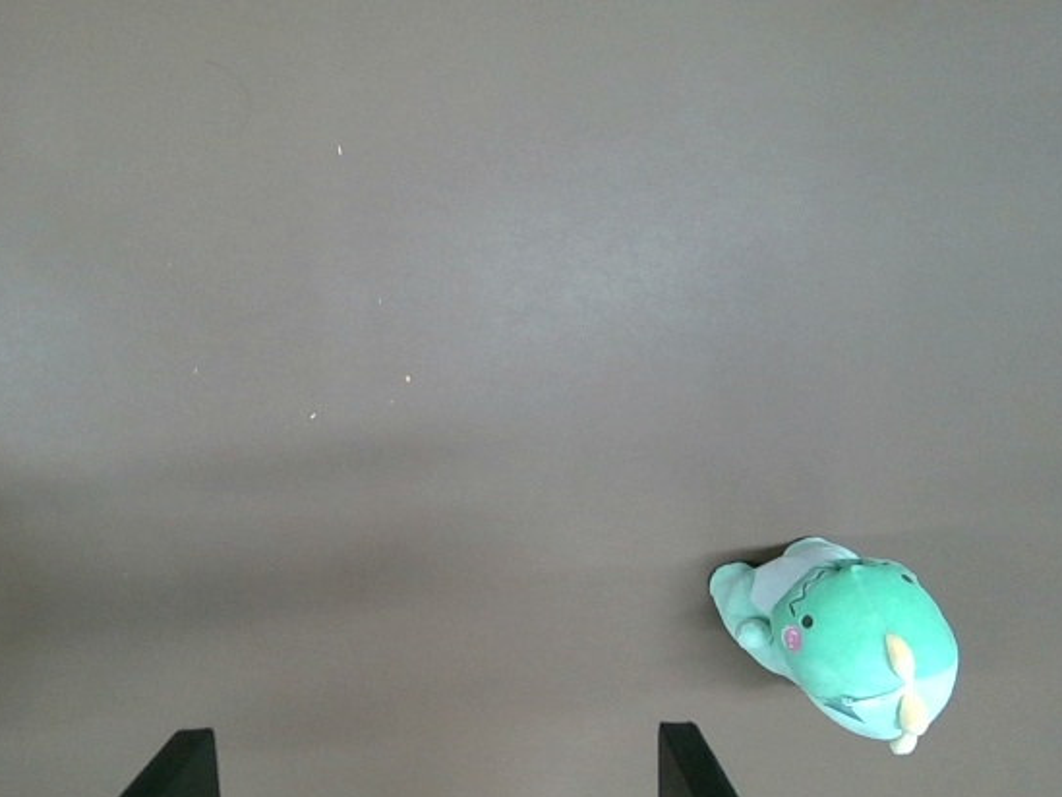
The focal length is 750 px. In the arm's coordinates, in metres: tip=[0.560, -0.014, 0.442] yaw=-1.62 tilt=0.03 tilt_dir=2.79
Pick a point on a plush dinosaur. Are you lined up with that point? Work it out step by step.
Plush dinosaur: pixel (834, 619)
Going straight down, the gripper lands at: (474, 463)
Offset right in the picture ~ 0.218 m
Offset up in the picture ~ -0.075 m
Picture right, in the arm's axes = (cos(yaw), sin(yaw)) = (cos(-1.62), sin(-1.62)) = (-0.049, -0.999)
Picture up, in the arm's axes = (-sin(yaw), cos(yaw)) = (0.999, -0.049)
Move = offset right * picture right + offset up * picture up = 0.218 * (-0.049, -0.999) + (-0.075) * (0.999, -0.049) = (-0.086, -0.214) m
New position = tip + move = (0.560, -0.014) + (-0.086, -0.214) = (0.474, -0.228) m
Distance to move = sqrt((-0.086)**2 + (-0.214)**2) = 0.231 m
Lined up (within 0.02 m)? 0.231 >= 0.02, so no
